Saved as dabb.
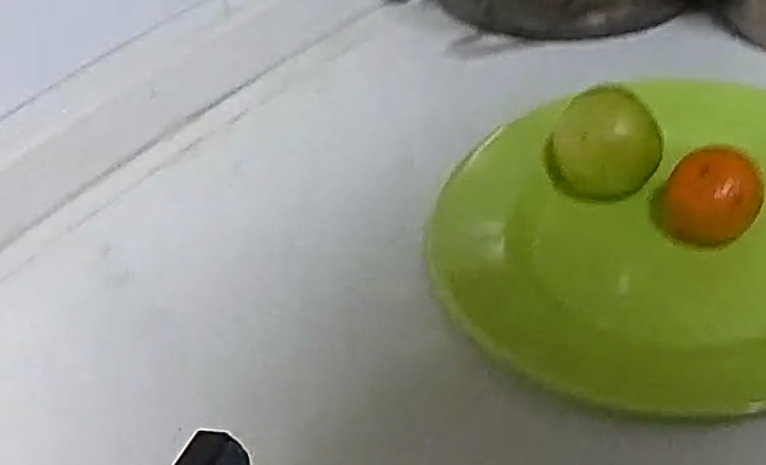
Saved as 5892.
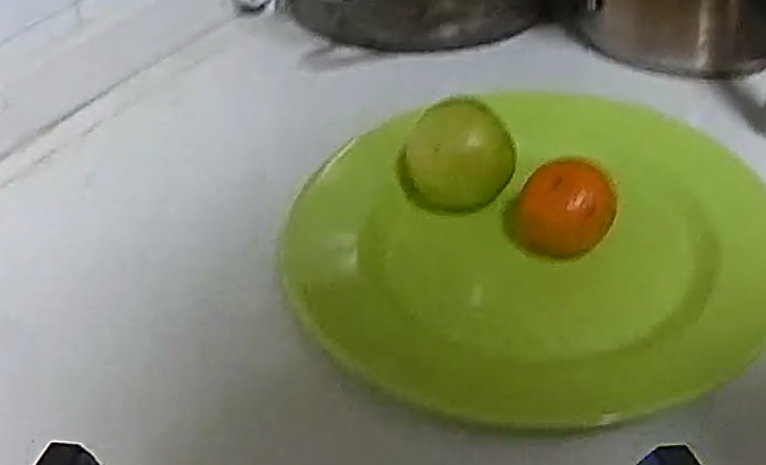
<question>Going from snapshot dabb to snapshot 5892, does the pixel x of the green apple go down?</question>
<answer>yes</answer>
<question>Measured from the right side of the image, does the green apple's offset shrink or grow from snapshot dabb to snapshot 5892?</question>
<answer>grow</answer>
